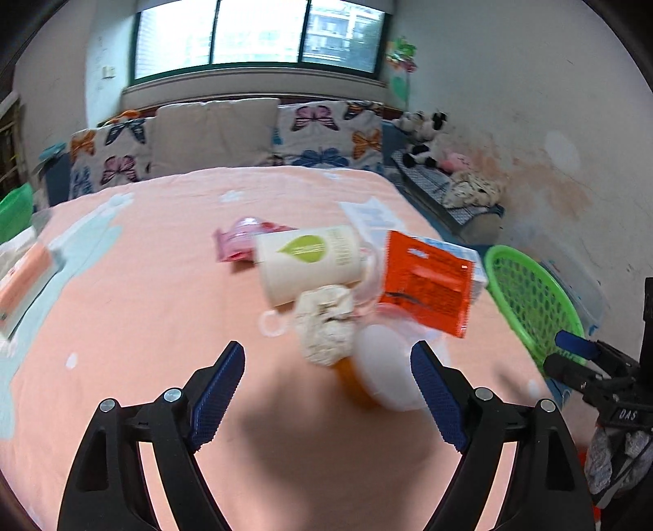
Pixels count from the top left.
Confirm or deny: the paper cup @ x=296, y=262 is wider than 0.097 meters. Return a boolean.
=> False
what length is the paper cup @ x=296, y=262
(in metres)
=> 0.081
Is it the pink blanket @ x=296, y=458 or the orange-red snack bag that's farther from the camera?
=> orange-red snack bag
Find the depth of the paper cup @ x=296, y=262. (in metres)
=> 0.189
